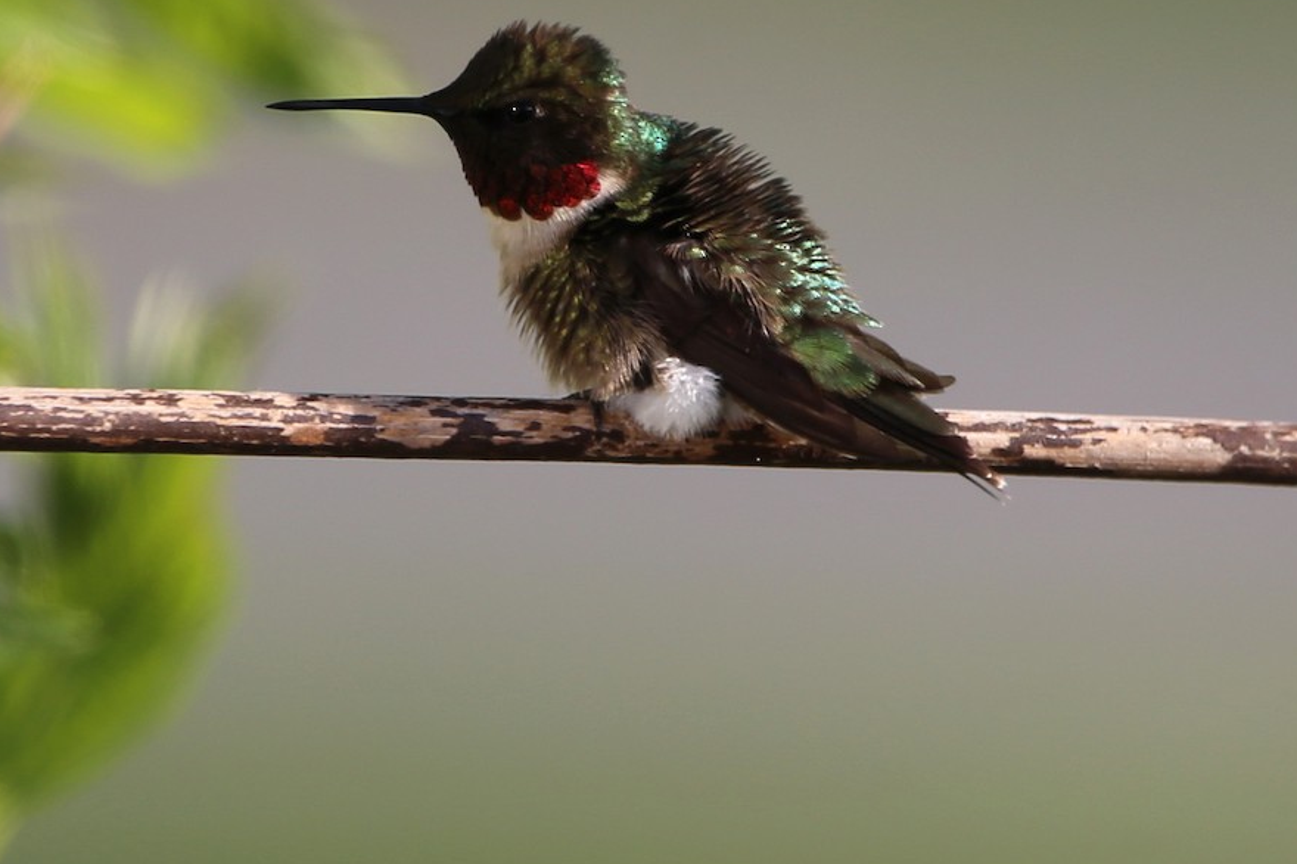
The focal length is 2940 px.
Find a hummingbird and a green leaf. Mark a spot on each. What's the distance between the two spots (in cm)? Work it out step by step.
Hummingbird: at (669, 261), depth: about 30.9 cm
Green leaf: at (111, 571), depth: about 28.7 cm
Offset across the image: about 6.4 cm
Depth offset = 30.9 - 28.7 = 2.2 cm
Distance = sqrt(offset across the image^2 + depth offset^2) = sqrt(6.4^2 + 2.2^2) = 6.8 cm
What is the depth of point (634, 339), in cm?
30.7
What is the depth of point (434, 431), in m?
0.246
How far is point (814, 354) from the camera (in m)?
0.294
